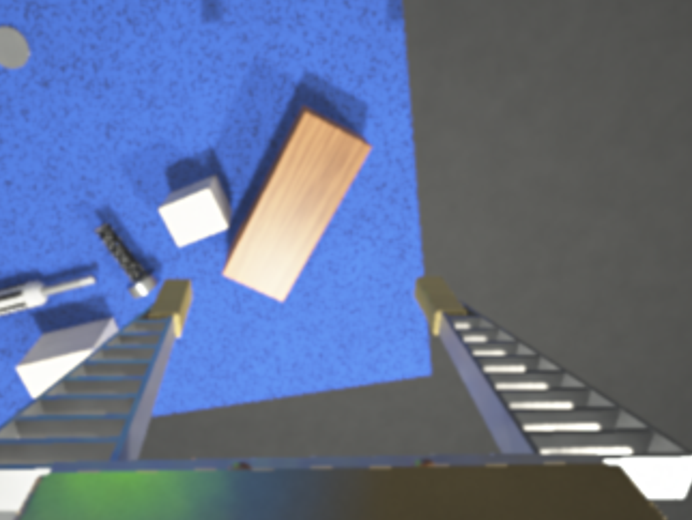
In the actual world, the bolt located at <130, 261> is how far from the block located at <295, 203>?
Options: 120 mm | 39 mm | 57 mm | 82 mm
120 mm
In the actual world, the point at <228, 22> is how far from the point at <525, 200>?
Options: 481 mm | 693 mm | 1438 mm | 998 mm
998 mm
In the actual world, the coin located at <9, 48> is how far from the point at <289, 203>?
Options: 275 mm | 186 mm | 406 mm | 598 mm
186 mm
In the actual world, the point at <667, 261> is how far from the screwdriver located at <9, 299>?
Options: 1374 mm | 7983 mm | 4440 mm | 2470 mm
1374 mm
In the actual world, the point at <551, 280> is how far from the point at <493, 267>?
Options: 441 mm | 151 mm | 258 mm
151 mm
Quick one: the block located at <295, 203> nearer the lens than the point at <525, 200>?
Options: No | Yes
Yes
